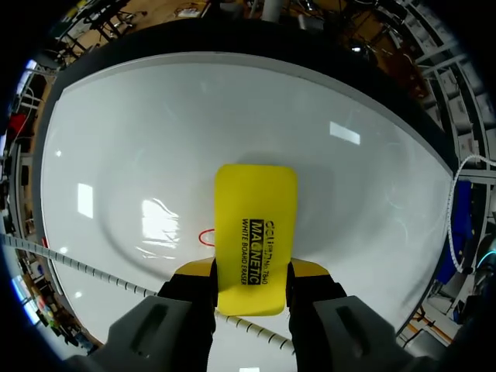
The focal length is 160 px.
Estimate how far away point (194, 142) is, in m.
0.117
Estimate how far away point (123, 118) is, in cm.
11.0
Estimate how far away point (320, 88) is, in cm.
11.9
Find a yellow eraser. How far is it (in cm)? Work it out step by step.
Location: (256, 195)
Edge pixels: (215, 239), (292, 239)
Size in pixels = 292 - 215 = 77 px
True size ~ 4.3 cm
Distance from the camera = focal length * true size / size in pixels = 160 * 4.3 / 77 = 8.9 cm
